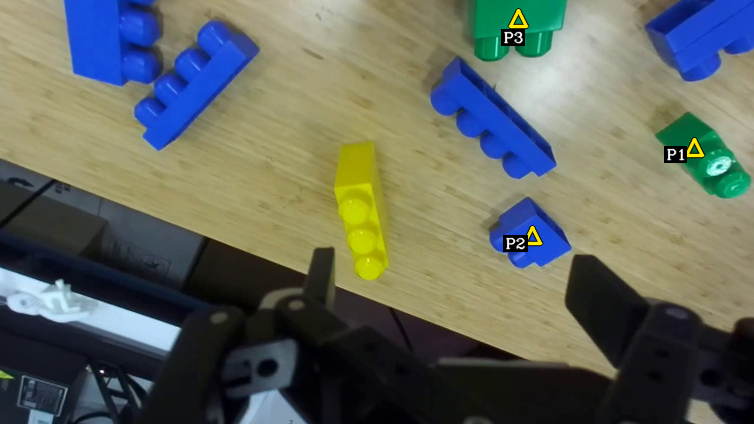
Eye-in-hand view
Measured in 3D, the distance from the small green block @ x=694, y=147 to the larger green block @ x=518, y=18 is 8 in.
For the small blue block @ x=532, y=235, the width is 3 in.
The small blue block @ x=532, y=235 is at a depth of 17 in.
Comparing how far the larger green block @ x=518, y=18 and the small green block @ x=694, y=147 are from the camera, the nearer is the larger green block.
